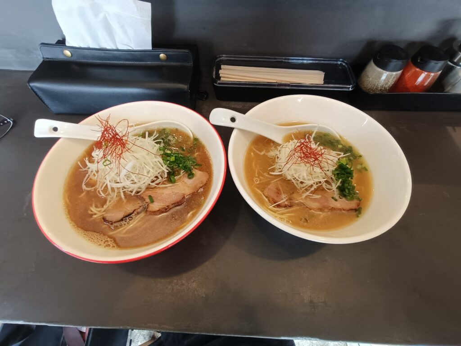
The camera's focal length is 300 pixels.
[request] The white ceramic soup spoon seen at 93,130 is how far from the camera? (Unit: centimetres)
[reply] 36.1cm.
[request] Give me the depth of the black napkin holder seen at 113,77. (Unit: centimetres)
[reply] 39.6cm.
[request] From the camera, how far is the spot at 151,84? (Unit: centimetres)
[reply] 39.0cm.
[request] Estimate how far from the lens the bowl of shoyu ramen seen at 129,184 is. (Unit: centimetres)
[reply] 34.7cm.
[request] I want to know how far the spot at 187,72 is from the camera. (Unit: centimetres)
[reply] 40.4cm.
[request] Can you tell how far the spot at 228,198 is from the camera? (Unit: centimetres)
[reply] 37.7cm.
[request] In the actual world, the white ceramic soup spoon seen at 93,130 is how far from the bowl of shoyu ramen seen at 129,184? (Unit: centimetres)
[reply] 8.3cm.
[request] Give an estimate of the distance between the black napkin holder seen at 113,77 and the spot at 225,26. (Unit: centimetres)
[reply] 17.2cm.
